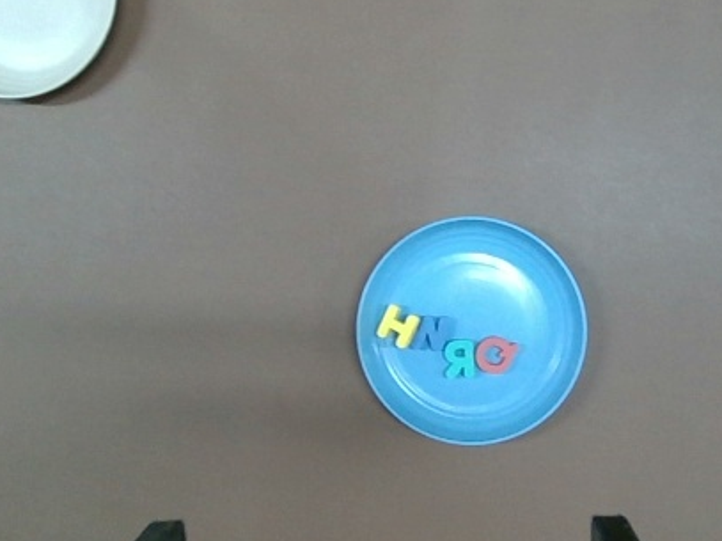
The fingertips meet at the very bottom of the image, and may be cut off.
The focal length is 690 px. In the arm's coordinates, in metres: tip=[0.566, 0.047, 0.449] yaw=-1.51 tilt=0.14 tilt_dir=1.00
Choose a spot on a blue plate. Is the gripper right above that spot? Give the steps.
Blue plate: at (470, 309)
Spot straight below the gripper: (475, 326)
Gap right in the picture ≈ -0.004 m
Gap up in the picture ≈ 0.015 m
Picture right, in the arm's axes = (cos(yaw), sin(yaw)) = (cos(-1.51), sin(-1.51)) = (0.061, -0.998)
Picture up, in the arm's axes = (-sin(yaw), cos(yaw)) = (0.998, 0.061)
Move = gap right × picture right + gap up × picture up = -0.004 × (0.061, -0.998) + 0.015 × (0.998, 0.061) = (0.015, 0.005) m
Goal = tip + move = (0.566, 0.047) + (0.015, 0.005) = (0.581, 0.052) m
Length of the move = √(0.015² + 0.005²) = 0.016 m
Lined up (within 0.02 m)? 0.016 < 0.02, so yes
